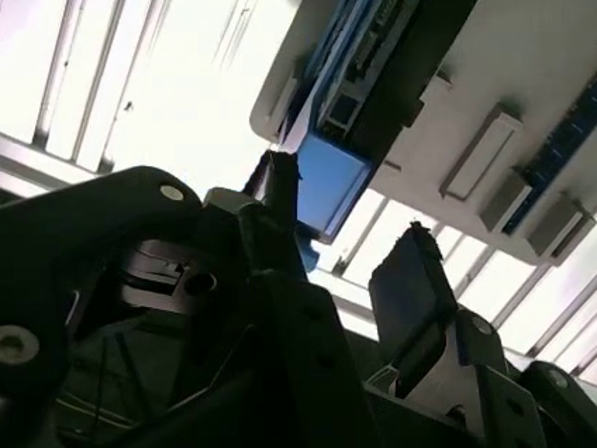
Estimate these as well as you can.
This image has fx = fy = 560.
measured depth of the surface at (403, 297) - 14 centimetres
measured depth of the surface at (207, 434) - 7 centimetres
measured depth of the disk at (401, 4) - 15 centimetres
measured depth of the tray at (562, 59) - 29 centimetres
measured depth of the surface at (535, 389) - 11 centimetres
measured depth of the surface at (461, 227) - 34 centimetres
